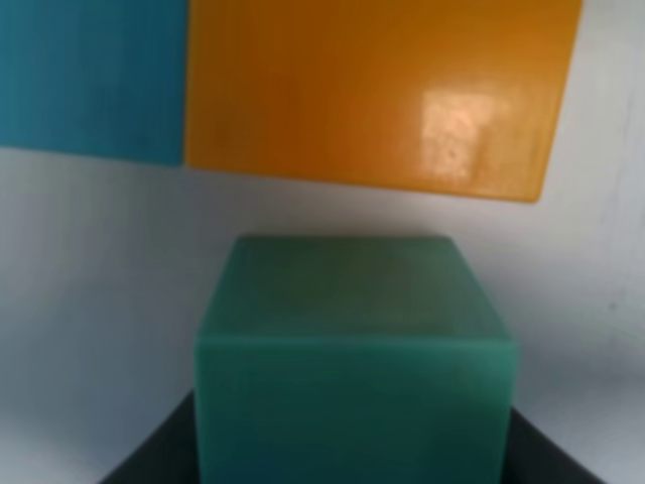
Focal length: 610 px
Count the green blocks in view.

There is one green block in view.

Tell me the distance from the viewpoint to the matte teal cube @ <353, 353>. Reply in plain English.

I'd say 7.6 cm.

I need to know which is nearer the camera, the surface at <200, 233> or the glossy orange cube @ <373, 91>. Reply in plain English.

It looks like the glossy orange cube @ <373, 91> is nearer.

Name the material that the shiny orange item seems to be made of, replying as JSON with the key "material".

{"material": "plastic"}

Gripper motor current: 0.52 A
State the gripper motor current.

0.52 A

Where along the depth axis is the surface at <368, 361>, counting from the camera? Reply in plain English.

It's roughly 7.6 cm from the lens.

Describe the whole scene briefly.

A teal-green block is at the bottom of the view, with dark gripper parts on either side of it. Beyond it, a glossy orange piece and a blue piece sit side by side on a pale grey surface.

